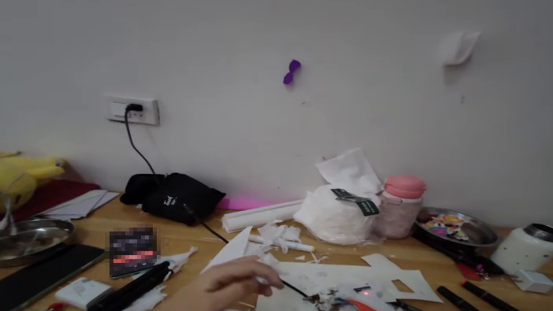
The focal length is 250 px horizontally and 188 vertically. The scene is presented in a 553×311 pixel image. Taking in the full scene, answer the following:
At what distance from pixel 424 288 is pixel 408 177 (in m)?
0.268

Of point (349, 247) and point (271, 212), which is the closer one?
point (349, 247)

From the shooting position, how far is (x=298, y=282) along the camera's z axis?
371mm

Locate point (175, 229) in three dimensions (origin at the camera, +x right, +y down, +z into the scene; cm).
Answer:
(-21.2, 20.8, 50.9)

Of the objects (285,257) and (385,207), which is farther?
(385,207)

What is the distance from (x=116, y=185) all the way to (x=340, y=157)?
58.5 centimetres

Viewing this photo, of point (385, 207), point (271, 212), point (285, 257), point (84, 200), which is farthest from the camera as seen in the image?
point (84, 200)

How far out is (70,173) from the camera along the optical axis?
665 millimetres

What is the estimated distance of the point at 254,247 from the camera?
0.423m

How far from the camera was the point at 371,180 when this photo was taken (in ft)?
1.906

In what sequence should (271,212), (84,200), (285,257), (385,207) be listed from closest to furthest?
(285,257) < (385,207) < (271,212) < (84,200)

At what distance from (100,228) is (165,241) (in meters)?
0.150

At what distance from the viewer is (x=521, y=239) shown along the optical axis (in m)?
0.410

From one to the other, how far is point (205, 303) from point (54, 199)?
24.68 inches

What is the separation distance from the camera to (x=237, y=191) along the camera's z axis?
633 millimetres

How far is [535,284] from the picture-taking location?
1.207ft

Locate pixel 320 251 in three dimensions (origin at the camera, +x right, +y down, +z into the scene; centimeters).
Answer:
(8.8, 25.3, 45.5)

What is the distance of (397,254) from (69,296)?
0.547 meters

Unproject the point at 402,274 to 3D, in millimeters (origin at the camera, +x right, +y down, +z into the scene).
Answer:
(229, 285, 397)

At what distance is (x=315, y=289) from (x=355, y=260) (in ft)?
0.394

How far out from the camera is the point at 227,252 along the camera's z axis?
15.86 inches

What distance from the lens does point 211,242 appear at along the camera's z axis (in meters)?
0.480
